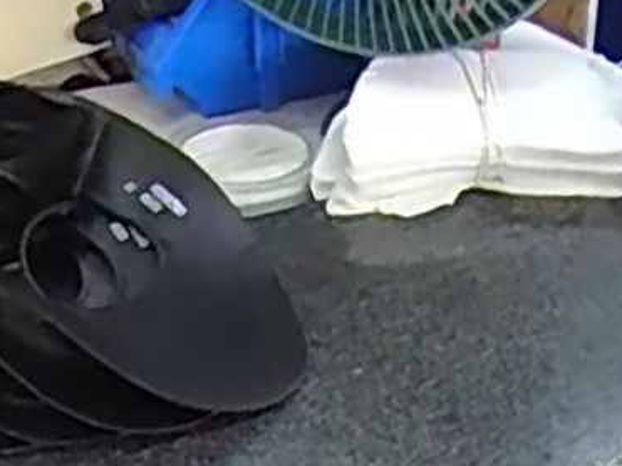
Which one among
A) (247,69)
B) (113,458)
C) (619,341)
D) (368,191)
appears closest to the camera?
(113,458)

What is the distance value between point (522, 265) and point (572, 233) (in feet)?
0.156

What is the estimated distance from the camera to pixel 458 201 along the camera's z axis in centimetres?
68.5

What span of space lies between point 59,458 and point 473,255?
24.9cm

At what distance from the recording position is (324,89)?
2.780ft

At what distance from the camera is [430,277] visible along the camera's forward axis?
62.2cm

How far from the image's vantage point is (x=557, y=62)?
73.2 cm

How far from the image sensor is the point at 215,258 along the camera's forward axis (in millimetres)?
603

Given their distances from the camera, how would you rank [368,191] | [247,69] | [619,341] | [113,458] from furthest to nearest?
[247,69]
[368,191]
[619,341]
[113,458]

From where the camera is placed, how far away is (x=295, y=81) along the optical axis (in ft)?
2.724

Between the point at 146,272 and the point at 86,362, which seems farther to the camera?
the point at 146,272

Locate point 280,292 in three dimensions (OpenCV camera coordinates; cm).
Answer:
(-1.4, 2.9, 58.5)

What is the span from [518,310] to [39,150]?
26.2cm

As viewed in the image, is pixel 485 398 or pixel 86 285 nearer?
pixel 485 398

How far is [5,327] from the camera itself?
21.17 inches

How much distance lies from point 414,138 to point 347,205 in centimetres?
5.3

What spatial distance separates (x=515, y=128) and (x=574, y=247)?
0.259 feet

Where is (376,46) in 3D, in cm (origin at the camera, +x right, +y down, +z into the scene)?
(3.7, -10.4, 68.1)

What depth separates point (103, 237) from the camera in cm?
61.8

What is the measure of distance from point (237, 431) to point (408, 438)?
0.238 ft

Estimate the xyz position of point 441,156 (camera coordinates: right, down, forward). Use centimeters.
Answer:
(7.3, -4.3, 67.4)

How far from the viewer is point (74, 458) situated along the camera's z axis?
50.0 centimetres

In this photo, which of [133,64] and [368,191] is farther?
[133,64]
